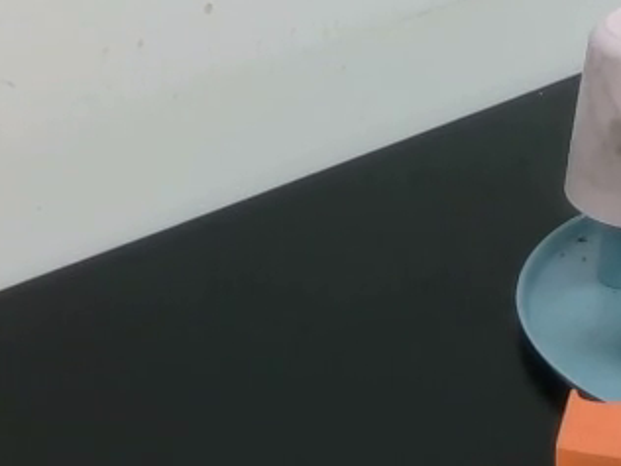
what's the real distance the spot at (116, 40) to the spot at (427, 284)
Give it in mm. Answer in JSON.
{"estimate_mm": 197}

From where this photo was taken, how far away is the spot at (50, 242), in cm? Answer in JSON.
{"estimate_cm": 63.5}

